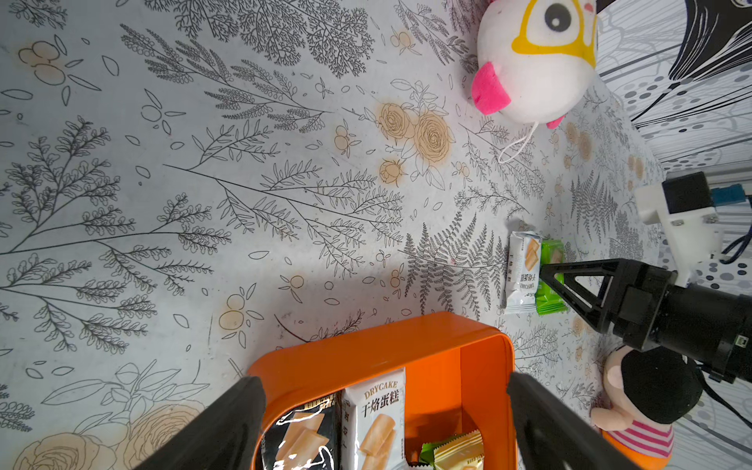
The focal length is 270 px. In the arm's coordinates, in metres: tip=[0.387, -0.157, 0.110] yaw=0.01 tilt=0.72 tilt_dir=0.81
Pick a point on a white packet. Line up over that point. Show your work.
White packet: pixel (523, 266)
Going straight down, the gripper lands at: (304, 319)
Error right in the picture ≈ 0.224 m
Error up in the picture ≈ 0.025 m
Picture right, in the arm's axes = (cos(yaw), sin(yaw)) = (cos(0.01), sin(0.01)) = (1.000, 0.010)
Picture up, in the arm's axes = (-sin(yaw), cos(yaw)) = (-0.010, 1.000)
Move = error right * picture right + error up * picture up = 0.224 * (1.000, 0.010) + 0.025 * (-0.010, 1.000) = (0.224, 0.027) m
Goal = tip + move = (0.387, -0.157) + (0.224, 0.027) = (0.611, -0.130) m
Length of the move = sqrt(0.224^2 + 0.027^2) = 0.226 m
Lined up already (within 0.02 m)? 0.226 >= 0.02, so no
